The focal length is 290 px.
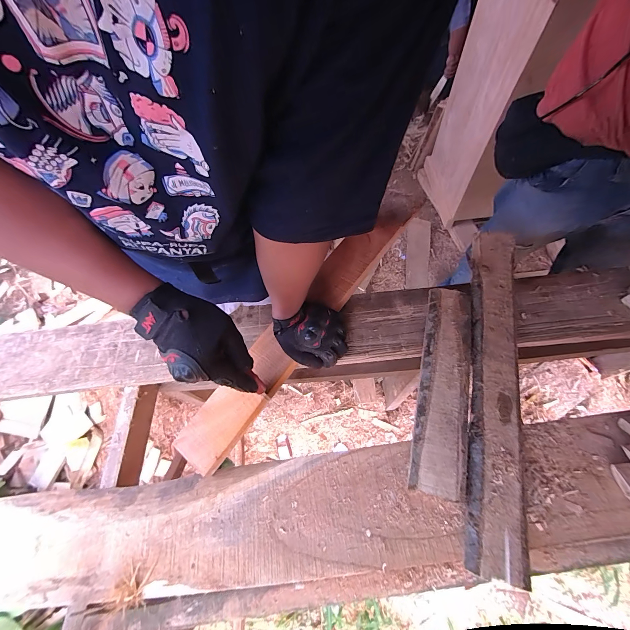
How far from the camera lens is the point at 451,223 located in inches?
55.01

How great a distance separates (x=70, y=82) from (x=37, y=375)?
695 millimetres

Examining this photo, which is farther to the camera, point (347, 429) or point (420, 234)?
point (420, 234)

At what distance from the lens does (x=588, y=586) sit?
1151 mm

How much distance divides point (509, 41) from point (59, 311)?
2153mm

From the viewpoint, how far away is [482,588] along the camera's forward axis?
1.249m

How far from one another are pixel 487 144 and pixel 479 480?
114.2 centimetres

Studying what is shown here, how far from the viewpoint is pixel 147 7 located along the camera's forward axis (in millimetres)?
137

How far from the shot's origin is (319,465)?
1.666 ft

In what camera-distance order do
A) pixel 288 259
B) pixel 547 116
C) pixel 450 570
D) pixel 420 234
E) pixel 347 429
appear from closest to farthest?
pixel 288 259, pixel 450 570, pixel 547 116, pixel 347 429, pixel 420 234

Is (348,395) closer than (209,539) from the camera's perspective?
No

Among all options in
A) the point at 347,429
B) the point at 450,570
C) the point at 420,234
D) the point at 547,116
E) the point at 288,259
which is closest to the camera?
the point at 288,259

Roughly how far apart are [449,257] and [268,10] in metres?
1.455

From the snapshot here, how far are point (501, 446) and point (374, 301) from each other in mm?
348

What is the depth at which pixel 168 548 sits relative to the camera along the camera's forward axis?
47.5cm

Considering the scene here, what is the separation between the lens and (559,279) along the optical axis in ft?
2.196

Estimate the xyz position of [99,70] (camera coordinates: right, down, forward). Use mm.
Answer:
(-128, -145, 173)

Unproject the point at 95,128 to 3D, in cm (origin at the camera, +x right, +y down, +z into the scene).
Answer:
(-14.9, -12.7, 19.7)

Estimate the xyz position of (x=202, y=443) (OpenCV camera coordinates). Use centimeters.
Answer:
(-19.9, 22.7, 51.3)

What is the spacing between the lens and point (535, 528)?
0.442 meters

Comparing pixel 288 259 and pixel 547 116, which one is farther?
pixel 547 116

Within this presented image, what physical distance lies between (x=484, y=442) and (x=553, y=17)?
1.055 metres

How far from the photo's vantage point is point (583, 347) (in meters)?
0.642
